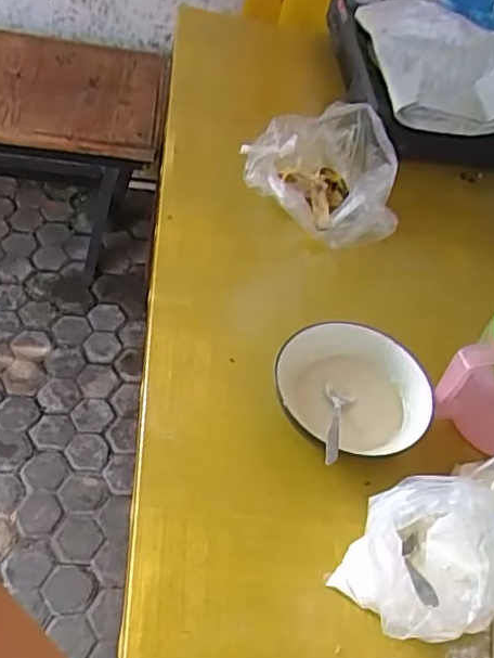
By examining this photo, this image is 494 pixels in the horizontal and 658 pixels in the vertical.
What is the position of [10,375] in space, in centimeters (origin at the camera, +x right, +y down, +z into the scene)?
(-59.0, 11.7, 166.5)

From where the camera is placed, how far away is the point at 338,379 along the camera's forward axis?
77.0 cm

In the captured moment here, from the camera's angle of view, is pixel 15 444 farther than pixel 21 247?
No

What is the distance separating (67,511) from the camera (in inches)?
57.36

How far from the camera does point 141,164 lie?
60.54 inches

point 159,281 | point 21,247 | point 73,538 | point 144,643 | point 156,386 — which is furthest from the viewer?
point 21,247

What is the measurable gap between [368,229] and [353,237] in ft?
0.080

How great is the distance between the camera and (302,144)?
0.995 m

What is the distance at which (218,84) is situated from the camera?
46.29 inches

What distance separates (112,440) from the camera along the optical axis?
62.04 inches

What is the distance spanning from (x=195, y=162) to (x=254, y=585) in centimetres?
61.7

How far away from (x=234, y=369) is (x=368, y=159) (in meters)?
0.402

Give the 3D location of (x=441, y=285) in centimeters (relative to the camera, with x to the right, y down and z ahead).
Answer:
(27.9, -6.2, 96.9)

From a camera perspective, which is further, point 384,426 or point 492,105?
point 492,105

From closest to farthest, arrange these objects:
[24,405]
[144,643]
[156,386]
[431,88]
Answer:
[144,643] < [156,386] < [431,88] < [24,405]

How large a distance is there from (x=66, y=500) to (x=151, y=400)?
33.11 inches

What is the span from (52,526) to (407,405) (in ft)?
3.132

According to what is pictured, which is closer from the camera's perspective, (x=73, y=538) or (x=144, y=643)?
(x=144, y=643)

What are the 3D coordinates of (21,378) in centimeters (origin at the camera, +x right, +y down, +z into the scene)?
(-56.3, 12.5, 166.4)

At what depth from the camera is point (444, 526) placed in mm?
587

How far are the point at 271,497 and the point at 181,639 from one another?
0.167 metres

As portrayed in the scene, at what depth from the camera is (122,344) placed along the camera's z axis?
1757mm

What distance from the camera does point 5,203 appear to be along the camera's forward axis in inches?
79.68
